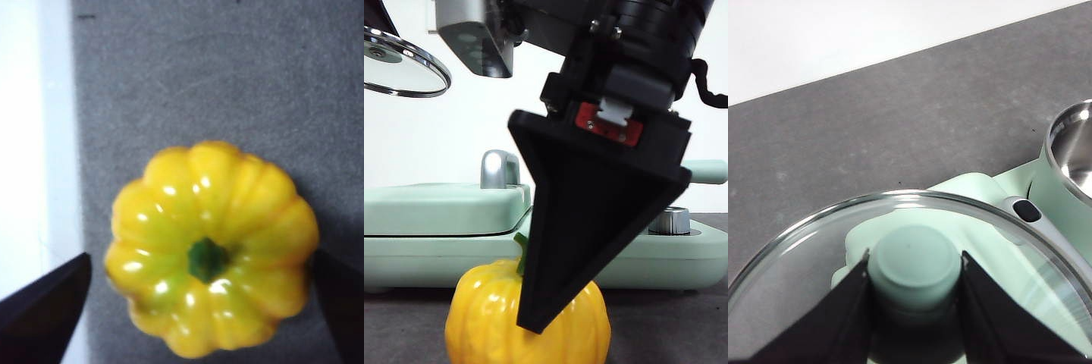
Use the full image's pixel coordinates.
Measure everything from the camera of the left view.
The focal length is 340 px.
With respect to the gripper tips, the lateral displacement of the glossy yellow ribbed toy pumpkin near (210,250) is 0.2 centimetres to the right.
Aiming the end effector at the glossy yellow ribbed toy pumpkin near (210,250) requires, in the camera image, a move up.
